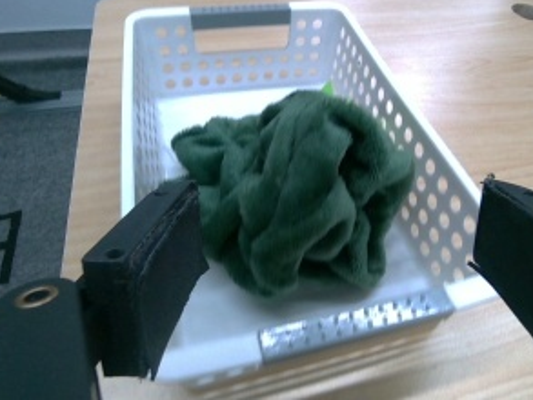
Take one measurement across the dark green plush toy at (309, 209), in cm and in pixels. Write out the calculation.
Actual size ~ 10.6 cm
Opposite edges: (276, 103), (331, 279)
Size in the image = sqrt((331 - 276)**2 + (279 - 103)**2) = 184 px
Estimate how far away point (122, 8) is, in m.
0.439
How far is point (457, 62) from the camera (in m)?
0.423
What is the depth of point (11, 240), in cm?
90.5
